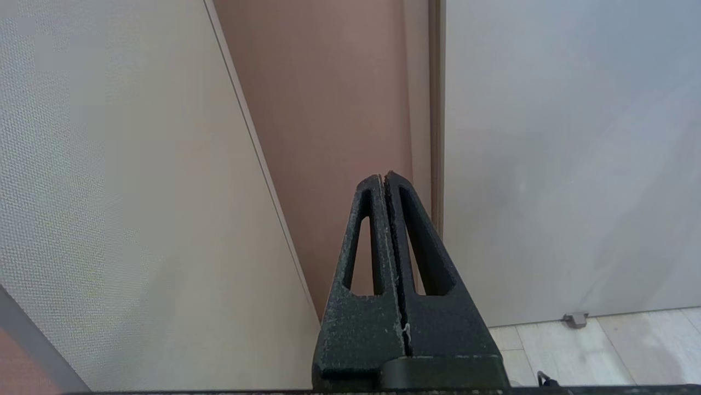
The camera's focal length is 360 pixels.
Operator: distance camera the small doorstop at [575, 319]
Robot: 83.4 centimeters.
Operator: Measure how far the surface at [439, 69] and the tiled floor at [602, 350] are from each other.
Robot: 74.2 centimeters.
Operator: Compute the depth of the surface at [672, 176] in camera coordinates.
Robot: 59.4 centimeters.
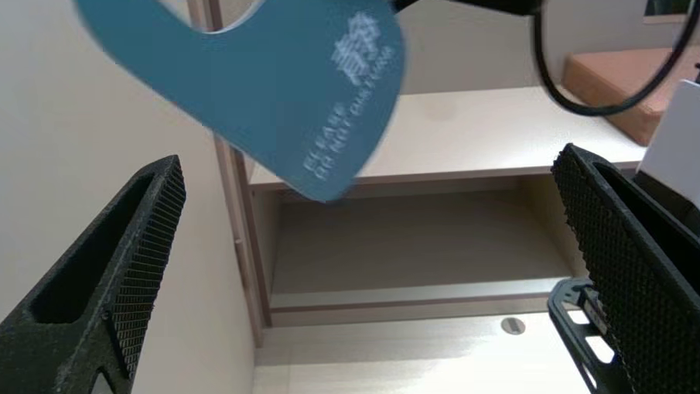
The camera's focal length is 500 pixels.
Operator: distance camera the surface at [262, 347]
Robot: 113.8 centimeters.
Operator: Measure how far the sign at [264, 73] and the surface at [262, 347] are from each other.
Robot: 102.6 centimeters.
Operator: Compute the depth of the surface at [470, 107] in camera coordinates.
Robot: 136.1 centimeters.
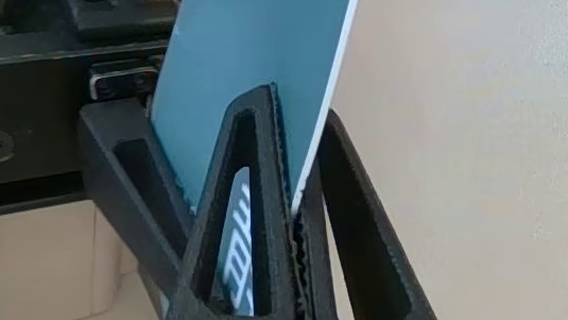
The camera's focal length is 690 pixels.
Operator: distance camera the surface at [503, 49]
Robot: 35.7 centimeters.
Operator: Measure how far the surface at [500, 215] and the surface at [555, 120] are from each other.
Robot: 6.8 centimeters.
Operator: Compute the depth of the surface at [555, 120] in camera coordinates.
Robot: 34.2 centimeters.
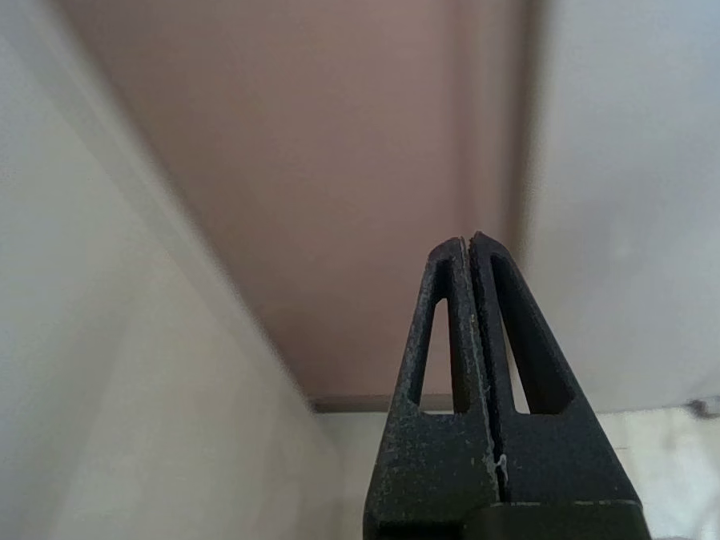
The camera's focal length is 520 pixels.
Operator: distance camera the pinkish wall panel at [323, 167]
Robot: 48.0 centimeters.
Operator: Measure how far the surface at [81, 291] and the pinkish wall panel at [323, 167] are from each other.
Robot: 22.2 centimeters.
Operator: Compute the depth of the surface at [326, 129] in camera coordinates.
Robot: 45.0 centimeters.
